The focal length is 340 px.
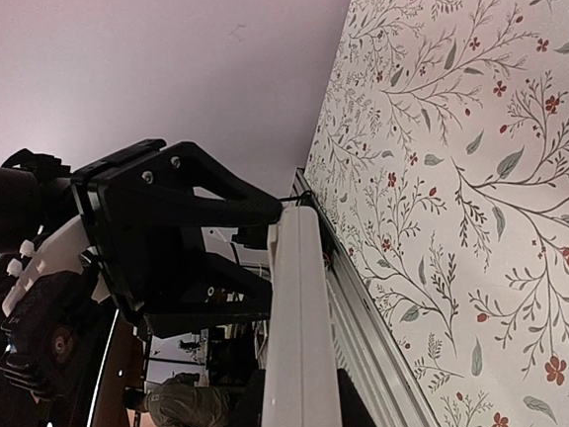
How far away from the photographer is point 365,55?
1.619 feet

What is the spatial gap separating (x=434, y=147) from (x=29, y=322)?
1.124ft

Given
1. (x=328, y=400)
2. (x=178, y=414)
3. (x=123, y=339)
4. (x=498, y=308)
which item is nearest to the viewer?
(x=328, y=400)

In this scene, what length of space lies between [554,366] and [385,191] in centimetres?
28.1

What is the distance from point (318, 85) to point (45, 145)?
2.218ft

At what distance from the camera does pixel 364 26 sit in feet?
1.661

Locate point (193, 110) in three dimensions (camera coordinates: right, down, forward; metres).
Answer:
(-0.203, -0.227, 0.704)

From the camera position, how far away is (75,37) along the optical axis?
1.879ft

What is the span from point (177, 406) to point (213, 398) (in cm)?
33.3

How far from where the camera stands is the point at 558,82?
16.7cm

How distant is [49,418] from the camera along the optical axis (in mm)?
3098

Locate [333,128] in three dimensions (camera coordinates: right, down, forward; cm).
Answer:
(8.9, -15.6, 59.9)

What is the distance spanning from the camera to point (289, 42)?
64.5 cm

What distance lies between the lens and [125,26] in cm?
58.6

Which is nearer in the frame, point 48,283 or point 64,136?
point 48,283

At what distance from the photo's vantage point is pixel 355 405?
72 mm

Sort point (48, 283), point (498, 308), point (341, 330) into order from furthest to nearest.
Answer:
point (341, 330)
point (498, 308)
point (48, 283)

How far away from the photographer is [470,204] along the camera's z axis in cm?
25.3

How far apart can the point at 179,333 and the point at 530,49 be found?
1.024 ft

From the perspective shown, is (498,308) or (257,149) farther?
(257,149)

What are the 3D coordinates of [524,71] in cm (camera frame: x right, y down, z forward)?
(18.3, -10.9, 19.7)

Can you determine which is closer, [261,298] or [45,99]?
[261,298]

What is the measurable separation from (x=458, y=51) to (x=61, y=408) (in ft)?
17.931
